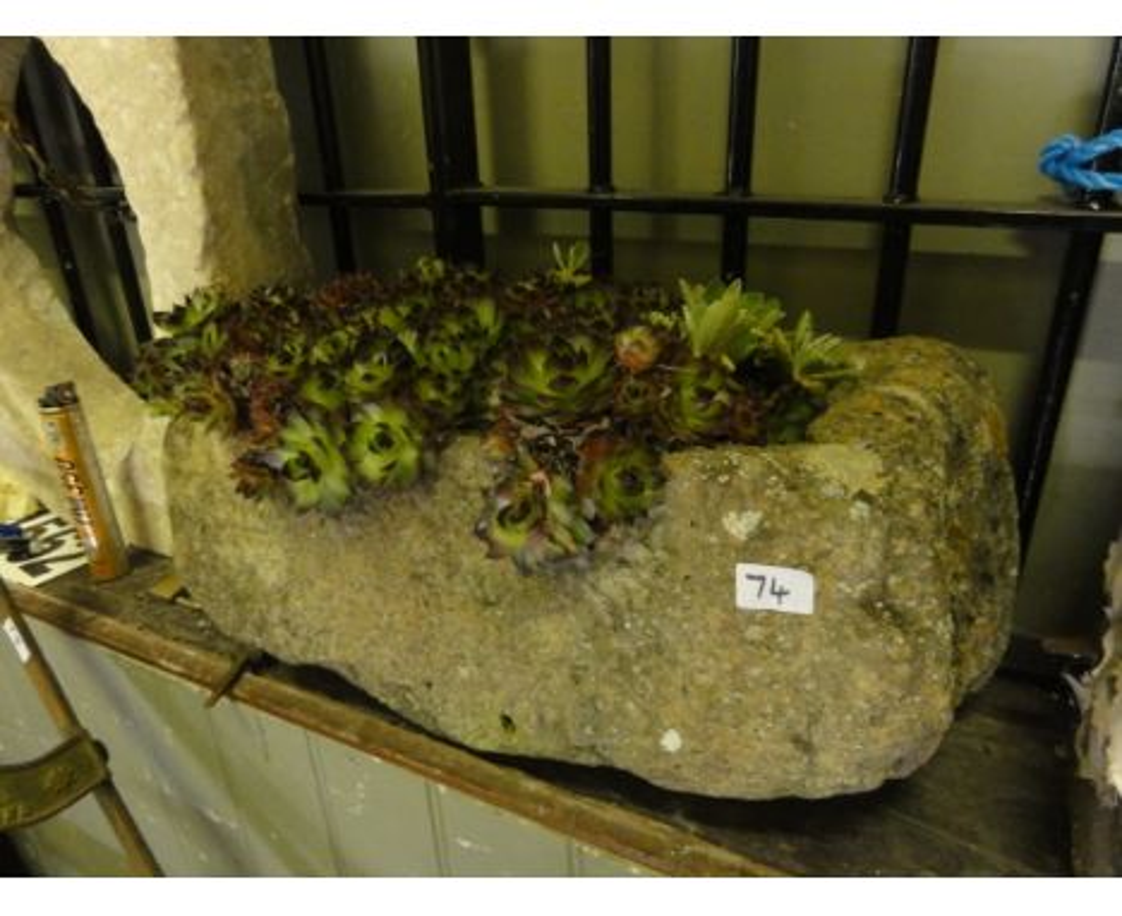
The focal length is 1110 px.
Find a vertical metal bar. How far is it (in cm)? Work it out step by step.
Position in the image: (905, 183)
Edge pixels: (883, 336), (924, 39)
Apparent span = sqrt((924 - 883)**2 + (336 - 39)**2) = 300 px
Physical span ~ 21.6 cm
Distance = focal length * physical span / apparent span = 1110 * 21.6 / 300 = 79.9 cm
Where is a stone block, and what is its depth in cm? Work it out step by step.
Position in the image: (662, 598)
Edge pixels: (209, 612), (1015, 576)
Apparent span = sqrt((1015 - 209)**2 + (612 - 576)**2) = 807 px
Physical span ~ 50.1 cm
Distance = focal length * physical span / apparent span = 1110 * 50.1 / 807 = 68.9 cm
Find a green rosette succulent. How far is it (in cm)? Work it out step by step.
Position in the image: (562, 377)
Edge pixels: (504, 387), (612, 370)
Apparent span = sqrt((612 - 504)**2 + (387 - 370)**2) = 109 px
Physical span ~ 6.5 cm
Distance = focal length * physical span / apparent span = 1110 * 6.5 / 109 = 66.2 cm
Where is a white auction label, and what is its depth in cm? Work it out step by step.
Position in the image: (775, 588)
Edge pixels: (737, 583), (813, 595)
Apparent span = sqrt((813 - 737)**2 + (595 - 583)**2) = 77 px
Physical span ~ 4.5 cm
Distance = focal length * physical span / apparent span = 1110 * 4.5 / 77 = 64.9 cm
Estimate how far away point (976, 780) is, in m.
0.775
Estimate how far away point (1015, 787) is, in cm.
76.9
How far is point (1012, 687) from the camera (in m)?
0.877
